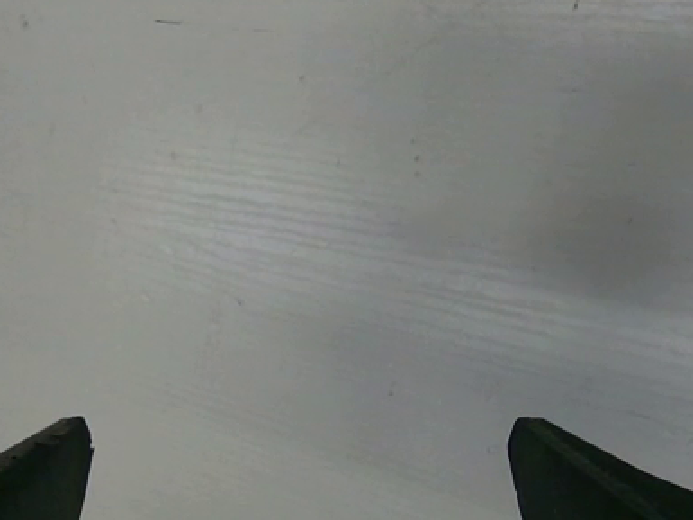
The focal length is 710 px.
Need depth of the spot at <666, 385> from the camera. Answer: 8.3 inches
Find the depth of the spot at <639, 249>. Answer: 8.1 inches
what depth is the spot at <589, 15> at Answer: 7.7 inches
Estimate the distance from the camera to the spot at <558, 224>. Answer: 8.3 inches
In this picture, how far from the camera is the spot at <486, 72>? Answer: 8.2 inches
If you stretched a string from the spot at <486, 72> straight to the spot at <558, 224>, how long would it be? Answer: 1.9 inches
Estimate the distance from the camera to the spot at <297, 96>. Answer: 9.0 inches
